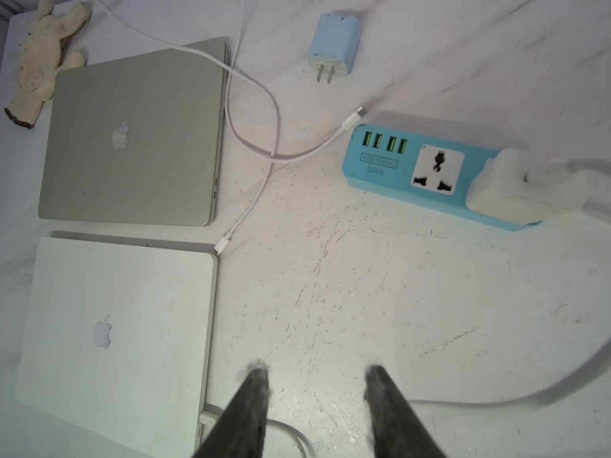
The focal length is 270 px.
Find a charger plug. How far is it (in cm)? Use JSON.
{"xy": [338, 28], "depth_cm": 27.0}
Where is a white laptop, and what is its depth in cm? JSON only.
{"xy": [115, 360], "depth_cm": 32.9}
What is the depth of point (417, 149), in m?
0.218
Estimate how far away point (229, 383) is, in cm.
29.0
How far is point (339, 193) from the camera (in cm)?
27.1
